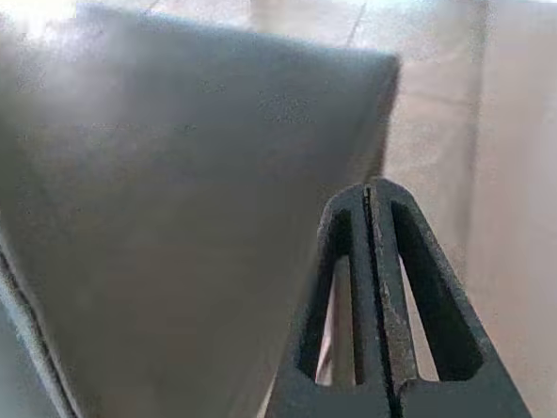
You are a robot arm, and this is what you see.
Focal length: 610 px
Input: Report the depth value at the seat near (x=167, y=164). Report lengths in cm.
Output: I'd say 38.1 cm.
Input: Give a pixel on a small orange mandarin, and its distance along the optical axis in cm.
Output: This photo doesn't show any small orange mandarin.
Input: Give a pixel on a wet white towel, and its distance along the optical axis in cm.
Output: I can't spot any wet white towel.
